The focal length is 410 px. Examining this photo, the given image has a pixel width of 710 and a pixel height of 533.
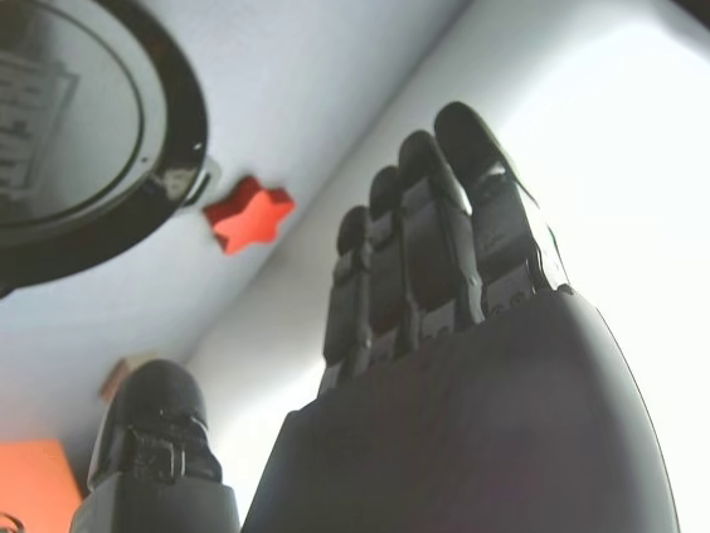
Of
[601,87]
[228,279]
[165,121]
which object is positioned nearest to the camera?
[165,121]

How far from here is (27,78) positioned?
0.152 metres

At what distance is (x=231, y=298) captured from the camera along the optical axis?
0.366 m

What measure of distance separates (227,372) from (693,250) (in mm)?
379

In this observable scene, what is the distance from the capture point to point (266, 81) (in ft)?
0.706

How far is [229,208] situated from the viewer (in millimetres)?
262

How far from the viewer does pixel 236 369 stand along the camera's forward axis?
15.40 inches

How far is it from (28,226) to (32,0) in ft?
0.347

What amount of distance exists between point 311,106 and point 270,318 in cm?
19.0

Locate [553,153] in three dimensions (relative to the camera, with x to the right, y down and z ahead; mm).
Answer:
(122, -70, 253)

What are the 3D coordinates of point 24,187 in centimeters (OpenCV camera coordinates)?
(-14.6, -3.5, 18.3)

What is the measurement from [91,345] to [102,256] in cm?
12.5

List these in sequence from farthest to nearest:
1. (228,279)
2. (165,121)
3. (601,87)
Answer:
1. (228,279)
2. (601,87)
3. (165,121)

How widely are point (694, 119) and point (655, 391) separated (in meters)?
0.167

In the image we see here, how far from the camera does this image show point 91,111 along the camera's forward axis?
0.174 meters

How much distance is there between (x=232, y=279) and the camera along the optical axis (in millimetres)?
343

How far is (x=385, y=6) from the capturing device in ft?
0.731

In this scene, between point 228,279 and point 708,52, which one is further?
point 228,279

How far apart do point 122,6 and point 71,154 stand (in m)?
0.075

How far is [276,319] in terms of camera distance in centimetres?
36.2

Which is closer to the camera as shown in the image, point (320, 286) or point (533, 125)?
point (533, 125)

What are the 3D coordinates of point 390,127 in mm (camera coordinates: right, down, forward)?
(25, -95, 287)

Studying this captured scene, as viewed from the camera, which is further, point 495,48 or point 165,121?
point 495,48
